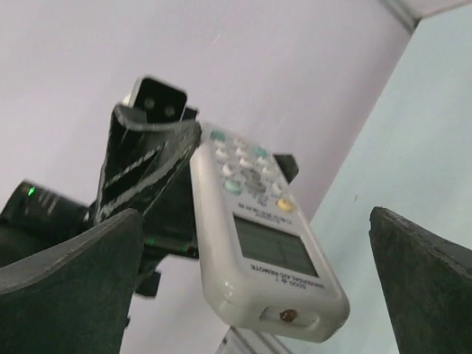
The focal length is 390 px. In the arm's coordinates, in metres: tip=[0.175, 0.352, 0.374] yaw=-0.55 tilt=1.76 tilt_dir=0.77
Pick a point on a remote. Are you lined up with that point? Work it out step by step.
Remote: at (269, 245)
Where the gripper would land if lowered straight down: (255, 219)
Gap right in the picture ≈ 0.010 m
Gap up in the picture ≈ -0.024 m
Picture right, in the arm's axes = (cos(yaw), sin(yaw)) = (cos(-0.55), sin(-0.55)) = (0.853, -0.523)
Picture up, in the arm's axes = (-sin(yaw), cos(yaw)) = (0.523, 0.853)
Move = gap right · picture right + gap up · picture up = 0.010 · (0.853, -0.523) + (-0.024) · (0.523, 0.853) = (-0.004, -0.026) m
Goal = tip + move = (0.175, 0.352) + (-0.004, -0.026) = (0.171, 0.326) m
Length of the move = √((-0.004)² + (-0.026)²) = 0.026 m
Lined up (within 0.02 m)? 0.026 ≥ 0.02, so no
